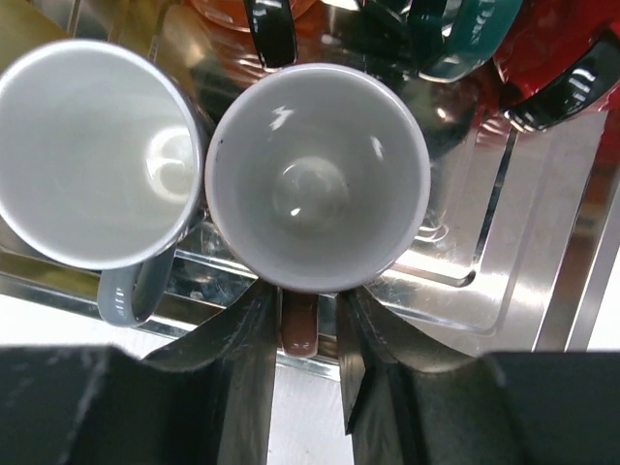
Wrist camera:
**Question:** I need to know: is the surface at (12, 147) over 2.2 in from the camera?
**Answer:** Yes.

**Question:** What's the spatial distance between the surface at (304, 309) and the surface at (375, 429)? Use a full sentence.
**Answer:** The distance separating the surface at (304, 309) and the surface at (375, 429) is roughly 3.1 in.

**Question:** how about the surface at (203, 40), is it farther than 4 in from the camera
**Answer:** Yes.

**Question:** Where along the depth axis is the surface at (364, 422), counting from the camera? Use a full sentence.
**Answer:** Seen from the camera, the surface at (364, 422) lies at a depth of 2.7 in.

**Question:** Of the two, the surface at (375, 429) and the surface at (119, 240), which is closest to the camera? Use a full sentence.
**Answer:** In this photo, of the surface at (375, 429) and the surface at (119, 240), the one closer to the camera is the surface at (375, 429).

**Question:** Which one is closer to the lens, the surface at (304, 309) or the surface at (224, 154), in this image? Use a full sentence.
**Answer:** Between the surface at (304, 309) and the surface at (224, 154), the one that comes first in depth is the surface at (224, 154).

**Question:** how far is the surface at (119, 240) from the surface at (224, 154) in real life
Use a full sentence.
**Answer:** From the surface at (224, 154) to the surface at (119, 240) it is 2.1 in.

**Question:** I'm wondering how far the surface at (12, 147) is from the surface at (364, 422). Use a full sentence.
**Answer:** The actual distance between the surface at (364, 422) and the surface at (12, 147) is close to 5.2 in.

